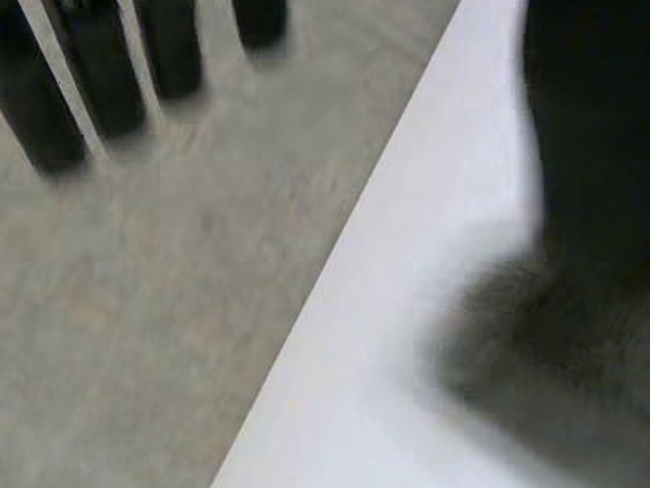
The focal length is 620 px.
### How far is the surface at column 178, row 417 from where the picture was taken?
48.8 cm

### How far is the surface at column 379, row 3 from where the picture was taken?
51.4 cm

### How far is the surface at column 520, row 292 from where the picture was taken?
22.6 cm

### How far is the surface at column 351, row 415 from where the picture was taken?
30.5 cm

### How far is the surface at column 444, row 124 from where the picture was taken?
40.1 cm

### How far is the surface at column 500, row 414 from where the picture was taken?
20.3 cm

